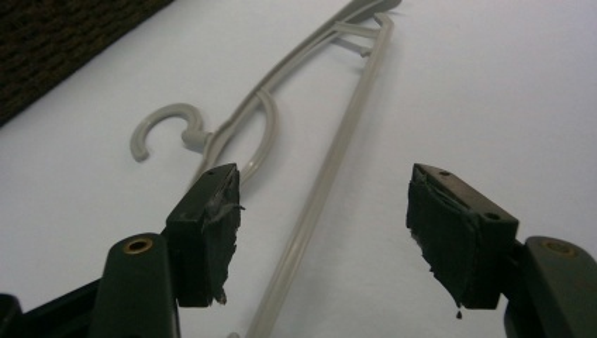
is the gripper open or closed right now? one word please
open
The spot at [331, 175] or the point at [409, 237]: which one is farther away from the camera?
The spot at [331, 175].
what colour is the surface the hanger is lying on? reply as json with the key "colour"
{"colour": "white"}
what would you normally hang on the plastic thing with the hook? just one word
clothes
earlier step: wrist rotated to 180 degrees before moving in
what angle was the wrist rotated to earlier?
180 degrees
